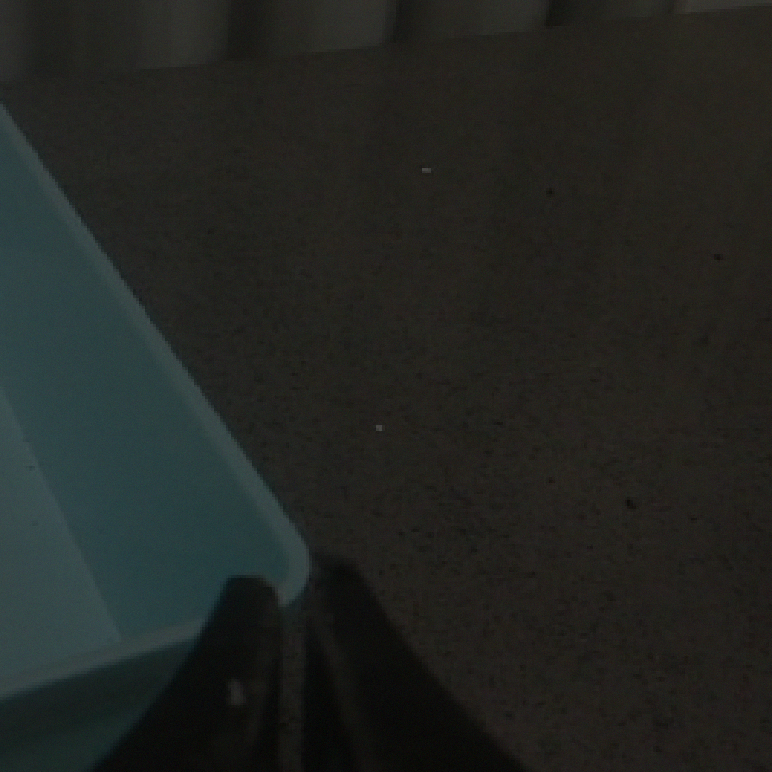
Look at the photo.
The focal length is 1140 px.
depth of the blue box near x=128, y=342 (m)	0.27
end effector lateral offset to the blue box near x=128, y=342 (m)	left 0.04
